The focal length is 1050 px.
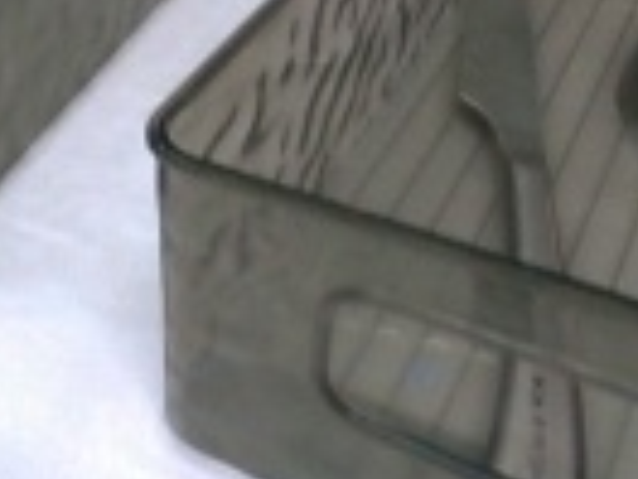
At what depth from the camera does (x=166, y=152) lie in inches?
6.61

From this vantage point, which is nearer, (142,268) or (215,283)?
(215,283)

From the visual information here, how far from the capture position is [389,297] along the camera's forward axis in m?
0.166

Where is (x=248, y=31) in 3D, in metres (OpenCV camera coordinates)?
(-0.013, -0.039, 0.199)

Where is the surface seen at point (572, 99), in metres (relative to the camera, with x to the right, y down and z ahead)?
(0.068, -0.040, 0.317)

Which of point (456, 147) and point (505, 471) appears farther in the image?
point (456, 147)

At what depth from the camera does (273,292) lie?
0.177 meters

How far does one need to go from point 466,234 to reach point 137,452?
0.327 ft

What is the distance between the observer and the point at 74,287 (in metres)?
0.249

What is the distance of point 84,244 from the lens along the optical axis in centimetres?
26.0

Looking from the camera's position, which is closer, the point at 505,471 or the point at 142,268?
the point at 505,471

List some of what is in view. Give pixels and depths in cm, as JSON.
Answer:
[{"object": "knife", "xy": [514, 118], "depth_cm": 30.9}]

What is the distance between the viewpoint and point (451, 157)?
293mm

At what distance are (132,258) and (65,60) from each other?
0.067m

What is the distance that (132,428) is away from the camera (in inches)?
8.70

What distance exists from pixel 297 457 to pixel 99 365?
0.054m

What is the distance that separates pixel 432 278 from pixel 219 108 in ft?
0.183

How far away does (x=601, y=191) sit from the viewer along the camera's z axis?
0.288 meters
